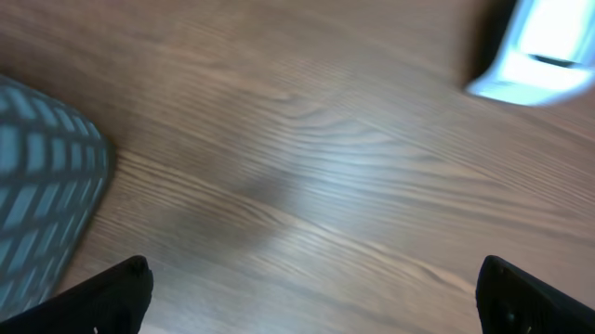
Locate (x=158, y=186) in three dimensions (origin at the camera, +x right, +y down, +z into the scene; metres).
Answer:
(-0.147, 0.020, 0.316)

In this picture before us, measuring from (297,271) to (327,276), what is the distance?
34 millimetres

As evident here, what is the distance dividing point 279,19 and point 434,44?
18.3 cm

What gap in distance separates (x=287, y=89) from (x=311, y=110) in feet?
0.12

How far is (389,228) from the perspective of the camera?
34.4cm

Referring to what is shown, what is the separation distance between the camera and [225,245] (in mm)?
324

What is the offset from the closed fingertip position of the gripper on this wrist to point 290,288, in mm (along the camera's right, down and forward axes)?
(-8, 99, 236)

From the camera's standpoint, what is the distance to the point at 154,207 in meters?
0.32

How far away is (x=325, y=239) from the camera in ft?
1.10

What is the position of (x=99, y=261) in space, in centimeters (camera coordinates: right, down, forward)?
(-20.7, 9.7, 30.9)

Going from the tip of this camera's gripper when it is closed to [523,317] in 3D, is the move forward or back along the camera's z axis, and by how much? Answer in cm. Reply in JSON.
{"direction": "back", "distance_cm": 2.3}

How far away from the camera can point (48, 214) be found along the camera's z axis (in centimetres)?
20.2

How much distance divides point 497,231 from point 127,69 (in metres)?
0.46

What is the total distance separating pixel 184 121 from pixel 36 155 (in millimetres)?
157

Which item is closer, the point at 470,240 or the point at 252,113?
the point at 252,113

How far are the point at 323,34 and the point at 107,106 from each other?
24.3 cm

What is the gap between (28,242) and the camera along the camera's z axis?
0.19 metres

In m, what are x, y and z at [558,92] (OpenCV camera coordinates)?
(0.270, -0.079, 0.310)

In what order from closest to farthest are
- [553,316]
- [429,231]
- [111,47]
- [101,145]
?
[553,316]
[101,145]
[111,47]
[429,231]

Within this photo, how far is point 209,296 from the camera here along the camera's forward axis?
322mm

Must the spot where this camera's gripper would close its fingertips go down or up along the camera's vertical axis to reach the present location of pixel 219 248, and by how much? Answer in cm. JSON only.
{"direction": "down", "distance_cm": 5.2}

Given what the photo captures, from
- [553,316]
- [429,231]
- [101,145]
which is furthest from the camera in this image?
[429,231]

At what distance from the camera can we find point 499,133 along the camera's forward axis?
360 mm

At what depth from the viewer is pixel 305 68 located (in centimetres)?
33.4

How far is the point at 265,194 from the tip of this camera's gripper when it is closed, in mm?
236

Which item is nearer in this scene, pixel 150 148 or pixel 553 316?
pixel 553 316

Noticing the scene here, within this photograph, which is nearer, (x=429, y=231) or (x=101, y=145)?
(x=101, y=145)
